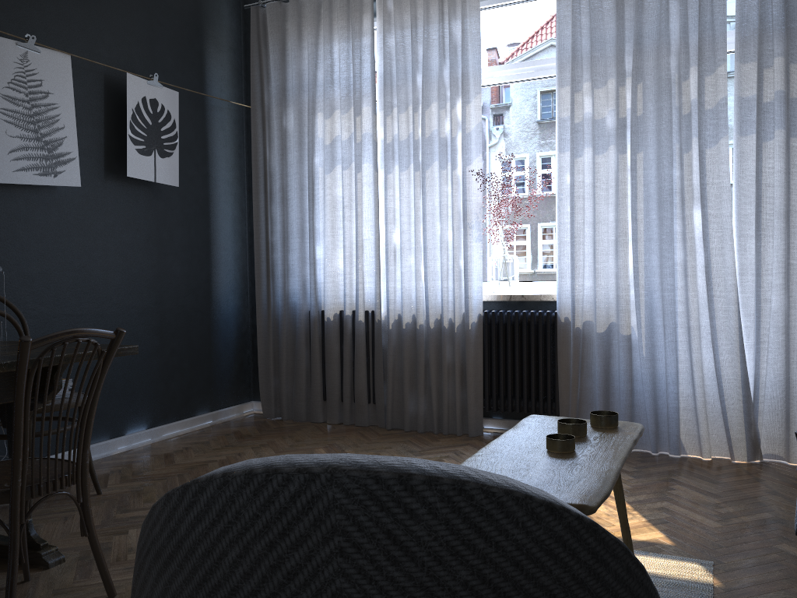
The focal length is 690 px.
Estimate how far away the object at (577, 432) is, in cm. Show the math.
Edge pixels: (546, 439), (618, 425)
Real size ≈ 17.9 cm
Apparent size = √((618 - 546)² + (439 - 425)²) = 73 px
Depth = focal length · real size / apparent size = 690 · 17.9 / 73 = 169.2 cm
